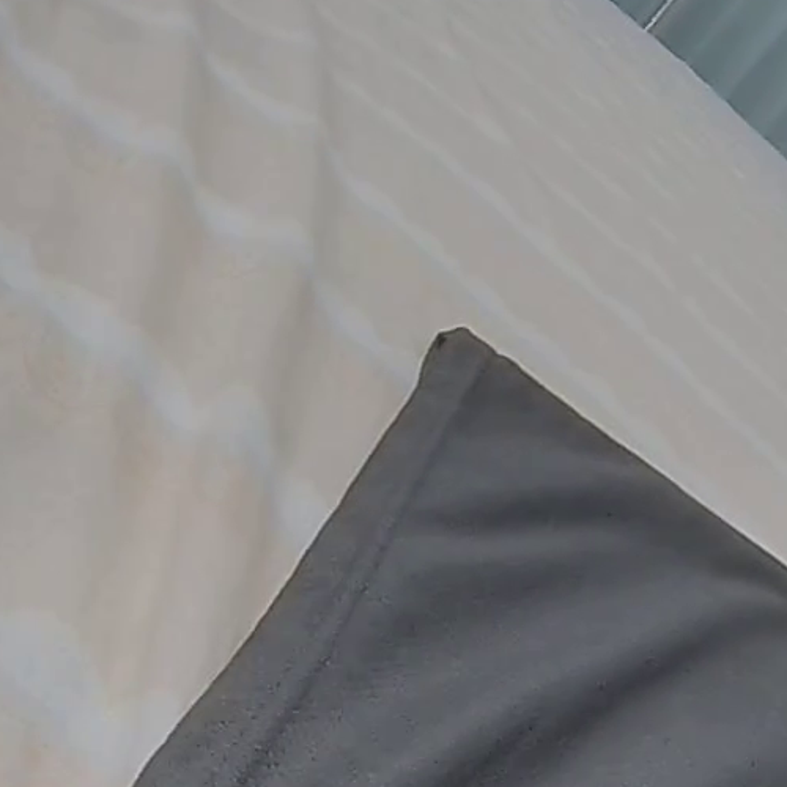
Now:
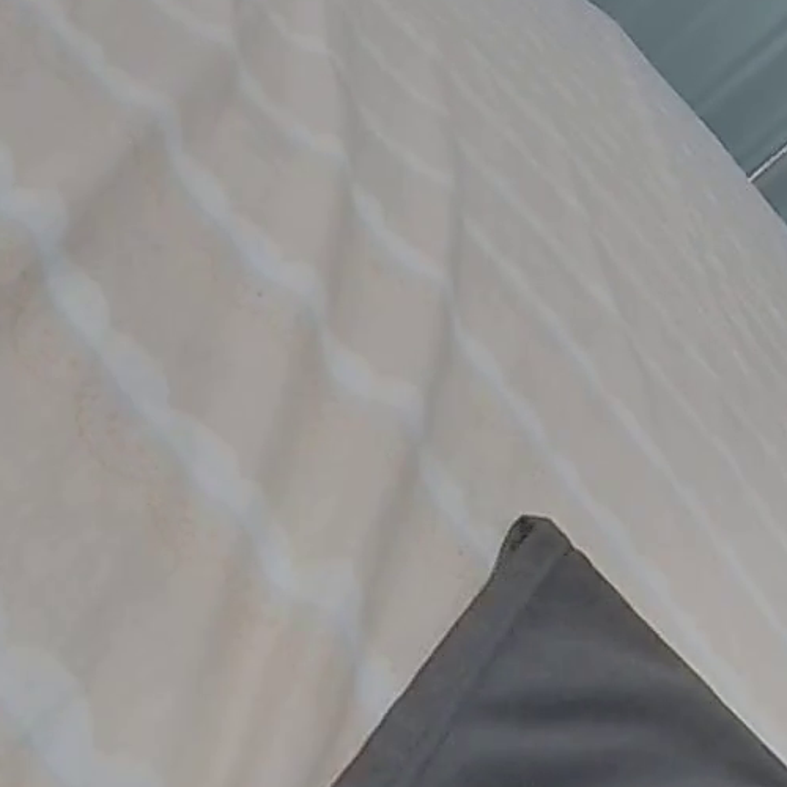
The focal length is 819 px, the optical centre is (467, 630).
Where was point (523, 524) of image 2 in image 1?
[441, 340]
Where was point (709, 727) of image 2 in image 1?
[680, 523]
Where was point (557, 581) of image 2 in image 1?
[486, 388]
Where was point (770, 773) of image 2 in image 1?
[756, 565]
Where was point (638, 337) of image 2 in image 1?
[541, 170]
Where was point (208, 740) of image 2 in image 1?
[120, 581]
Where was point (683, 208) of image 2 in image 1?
[573, 56]
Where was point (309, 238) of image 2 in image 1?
[166, 106]
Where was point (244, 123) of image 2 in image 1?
[83, 16]
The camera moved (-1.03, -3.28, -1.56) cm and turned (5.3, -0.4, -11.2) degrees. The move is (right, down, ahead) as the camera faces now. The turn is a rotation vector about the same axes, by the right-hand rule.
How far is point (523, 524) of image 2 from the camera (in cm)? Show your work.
Same point in image 1: (441, 340)
Lens distortion: too large to triangulate
Depth ~ 28.3 cm
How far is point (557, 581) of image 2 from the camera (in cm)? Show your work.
Same point in image 1: (486, 388)
Lens distortion: small
Without the rotation = (486, 388) rotated by (-5.3, 0.4, 11.2) degrees = (530, 476)
Shift in y = 476 - 581 = -105 px
Pixels from centre = 476 - 630 = -154 px
Depth = (focal length * move down - pixels from centre * move ahead) / shift = (819 * (-3.28) - (-154) * (-1.56)) / (-105) = (-2686.32 - 240.24) / (-105) = -2926.56 / (-105) = 27.9 cm
